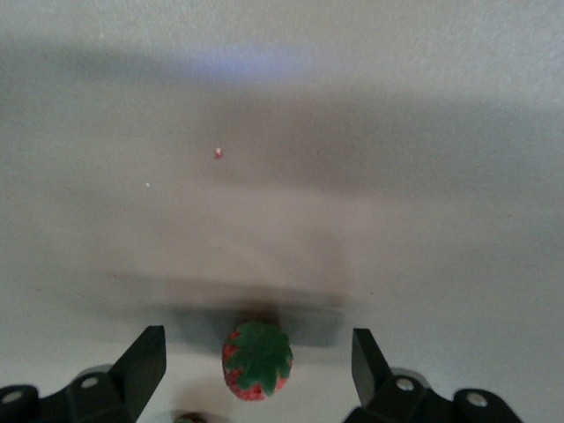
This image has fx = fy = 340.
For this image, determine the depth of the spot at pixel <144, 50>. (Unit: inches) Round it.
Approximately 4 inches
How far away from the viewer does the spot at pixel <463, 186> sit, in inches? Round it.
Approximately 5 inches
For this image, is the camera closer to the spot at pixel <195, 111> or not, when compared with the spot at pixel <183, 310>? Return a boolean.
True
